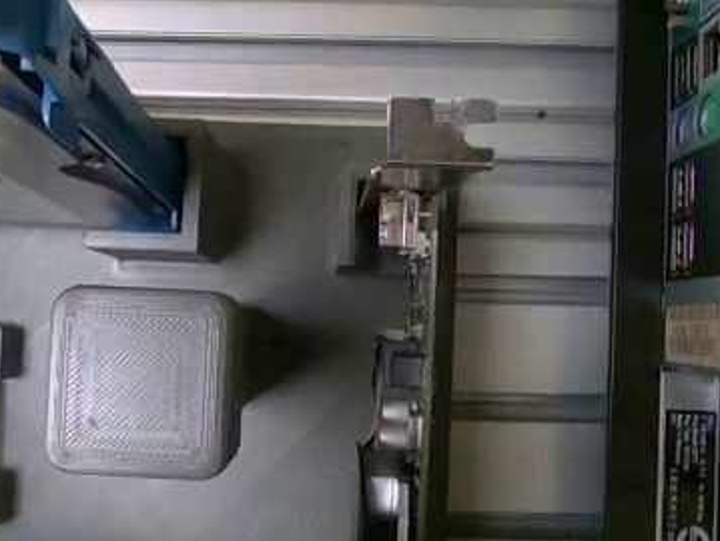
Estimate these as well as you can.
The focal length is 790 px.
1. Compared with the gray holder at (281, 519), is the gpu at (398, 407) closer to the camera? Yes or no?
yes
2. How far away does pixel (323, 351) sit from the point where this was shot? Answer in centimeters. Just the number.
25.8
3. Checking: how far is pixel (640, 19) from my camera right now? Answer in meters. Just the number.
0.254
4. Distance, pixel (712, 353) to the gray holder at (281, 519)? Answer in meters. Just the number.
0.139
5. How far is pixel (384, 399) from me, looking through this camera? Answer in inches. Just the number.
7.7
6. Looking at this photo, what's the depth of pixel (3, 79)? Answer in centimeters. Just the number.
12.3
